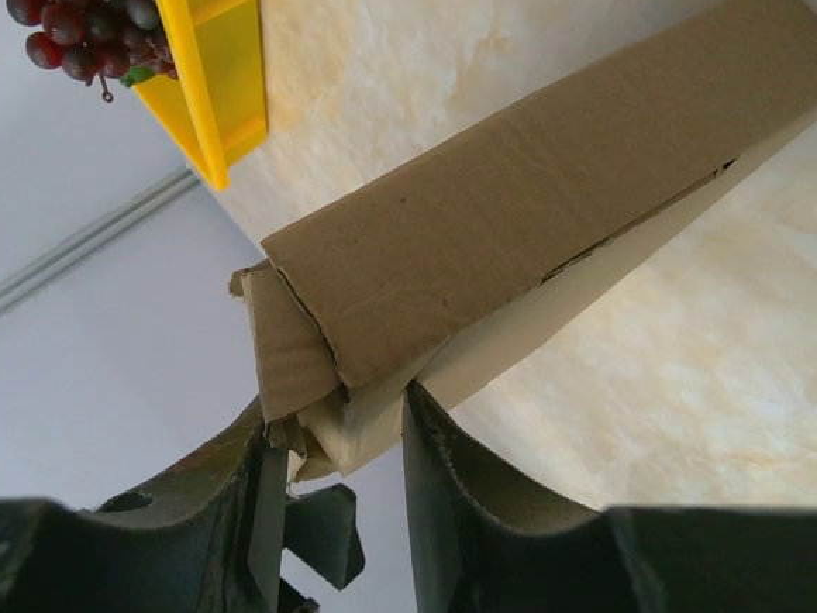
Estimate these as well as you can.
- Suppose two grippers wait at opposite side edges of the image. Which one, right or left, has the shorter reach to the yellow tray @ [211, 109]?
- Left
- Gripper shoves the red fruit @ [45, 52] sideways, camera view: which way does it go, right or left?
- Left
- Turning the photo upside down by spinning it 180 degrees, on which side would the red fruit @ [45, 52] appear, right or left?
- Right
